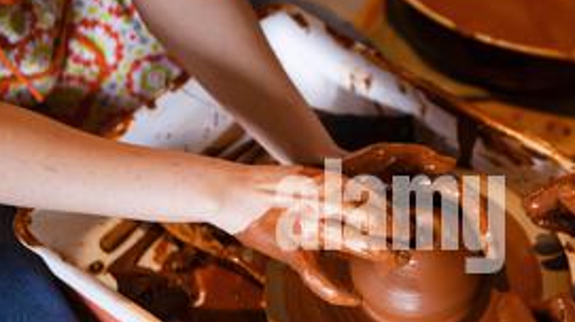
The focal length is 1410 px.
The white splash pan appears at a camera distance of 1.30 m.
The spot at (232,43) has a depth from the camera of 1.22 m.
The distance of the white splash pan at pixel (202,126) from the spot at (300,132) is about 0.12 m.
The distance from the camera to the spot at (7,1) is 1.20 m.
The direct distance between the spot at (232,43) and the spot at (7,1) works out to 0.19 m.
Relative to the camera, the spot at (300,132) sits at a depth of 1.23 m.
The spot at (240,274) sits 1.26 m from the camera.
